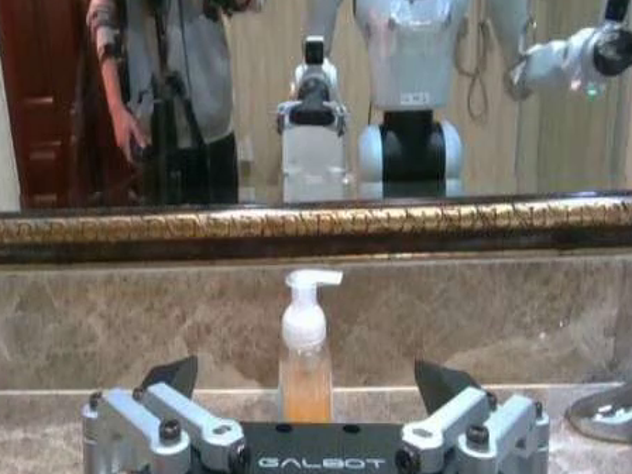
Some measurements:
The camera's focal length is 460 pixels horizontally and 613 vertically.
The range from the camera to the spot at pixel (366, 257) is 52.9 cm.
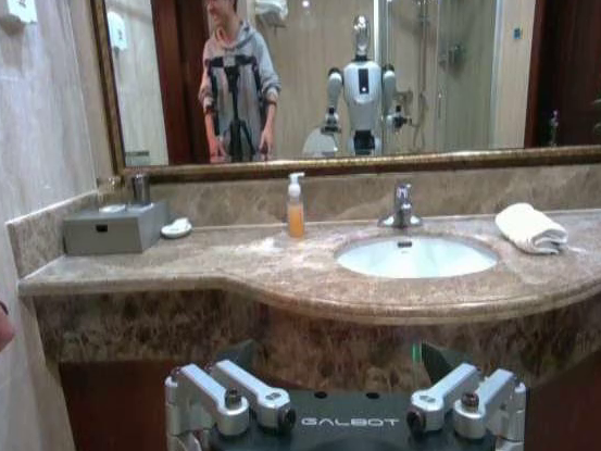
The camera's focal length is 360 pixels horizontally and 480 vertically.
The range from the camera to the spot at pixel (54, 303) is 106.3 cm.
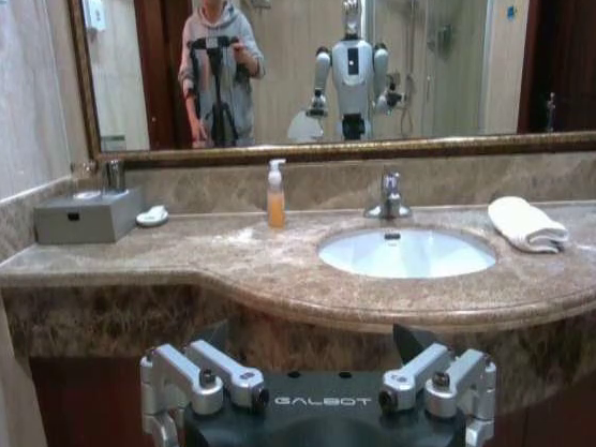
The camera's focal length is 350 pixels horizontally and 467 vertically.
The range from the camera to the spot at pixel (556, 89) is 201.7 cm.
